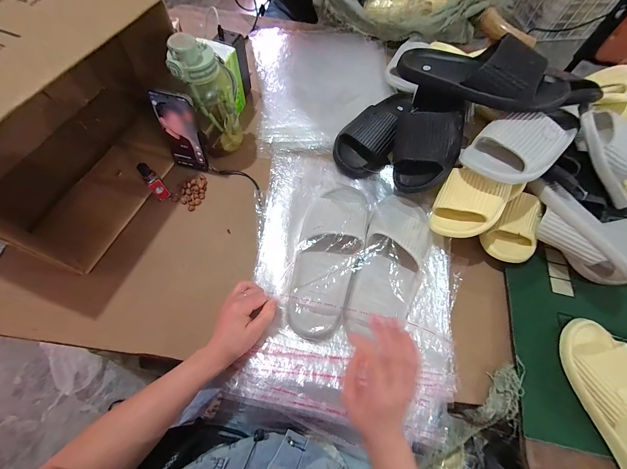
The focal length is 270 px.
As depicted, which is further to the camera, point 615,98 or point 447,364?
point 615,98

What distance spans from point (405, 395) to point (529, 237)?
1.286ft

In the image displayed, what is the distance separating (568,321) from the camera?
1.504 feet

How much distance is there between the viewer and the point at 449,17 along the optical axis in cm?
75.2

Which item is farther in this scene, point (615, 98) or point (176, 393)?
point (615, 98)

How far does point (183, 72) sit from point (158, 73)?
232mm

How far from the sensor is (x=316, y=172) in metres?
0.54

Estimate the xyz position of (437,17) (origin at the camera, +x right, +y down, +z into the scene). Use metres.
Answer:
(0.352, -0.617, 0.756)

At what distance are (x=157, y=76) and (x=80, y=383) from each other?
1.07 meters

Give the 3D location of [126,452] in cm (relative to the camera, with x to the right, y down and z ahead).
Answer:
(-23.2, 27.1, 33.1)

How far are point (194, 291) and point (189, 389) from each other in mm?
223

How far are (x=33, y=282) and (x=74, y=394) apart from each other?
0.81 meters

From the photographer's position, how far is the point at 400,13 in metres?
0.74

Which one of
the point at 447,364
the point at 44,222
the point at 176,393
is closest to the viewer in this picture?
the point at 176,393

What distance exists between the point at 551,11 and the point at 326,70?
2331 millimetres

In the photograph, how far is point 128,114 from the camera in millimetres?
583

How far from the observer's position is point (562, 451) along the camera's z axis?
0.38 metres

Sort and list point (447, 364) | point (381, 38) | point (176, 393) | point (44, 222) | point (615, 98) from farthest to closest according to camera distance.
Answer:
point (381, 38) > point (615, 98) > point (44, 222) > point (447, 364) > point (176, 393)

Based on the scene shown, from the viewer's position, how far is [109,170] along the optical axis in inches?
20.41

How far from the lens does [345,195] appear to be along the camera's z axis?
511 mm

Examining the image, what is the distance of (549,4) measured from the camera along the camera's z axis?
6.096ft

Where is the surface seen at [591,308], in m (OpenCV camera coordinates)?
(0.492, 0.131, 0.472)

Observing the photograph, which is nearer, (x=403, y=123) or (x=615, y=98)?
(x=403, y=123)
